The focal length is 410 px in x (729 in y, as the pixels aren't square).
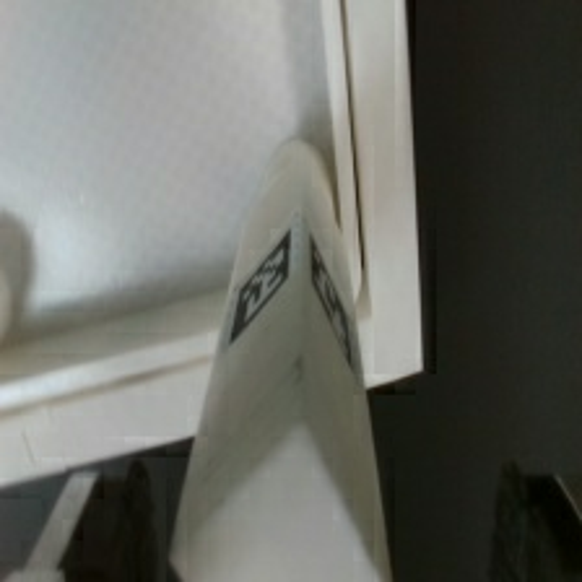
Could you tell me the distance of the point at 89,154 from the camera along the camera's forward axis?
19.2 centimetres

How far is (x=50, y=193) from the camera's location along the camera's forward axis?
0.644ft

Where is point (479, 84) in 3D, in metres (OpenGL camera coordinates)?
(0.082, 0.050, -0.183)

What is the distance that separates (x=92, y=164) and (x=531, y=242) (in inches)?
8.30

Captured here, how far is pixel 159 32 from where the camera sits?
0.587 feet

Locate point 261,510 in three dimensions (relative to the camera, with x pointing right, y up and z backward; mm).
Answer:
(-6, -22, -71)

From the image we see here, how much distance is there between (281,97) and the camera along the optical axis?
0.18 metres

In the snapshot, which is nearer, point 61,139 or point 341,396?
point 341,396

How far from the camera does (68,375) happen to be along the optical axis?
191 mm

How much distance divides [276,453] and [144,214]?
0.497 ft

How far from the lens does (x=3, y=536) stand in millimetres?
251

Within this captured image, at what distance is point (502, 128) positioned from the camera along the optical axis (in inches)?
7.38

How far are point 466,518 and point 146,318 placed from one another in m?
0.19

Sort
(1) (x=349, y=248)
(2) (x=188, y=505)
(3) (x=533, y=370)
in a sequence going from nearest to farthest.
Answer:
1. (2) (x=188, y=505)
2. (1) (x=349, y=248)
3. (3) (x=533, y=370)

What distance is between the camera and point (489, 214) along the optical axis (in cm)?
19.7

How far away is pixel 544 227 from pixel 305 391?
174 millimetres

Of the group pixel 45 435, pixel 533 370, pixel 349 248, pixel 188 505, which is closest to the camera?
pixel 188 505

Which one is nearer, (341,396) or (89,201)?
(341,396)

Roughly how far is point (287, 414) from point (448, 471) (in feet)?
0.62

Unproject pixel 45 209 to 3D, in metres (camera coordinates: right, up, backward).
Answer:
(-0.120, 0.021, -0.198)

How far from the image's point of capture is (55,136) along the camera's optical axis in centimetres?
19.0

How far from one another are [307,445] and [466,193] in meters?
0.15
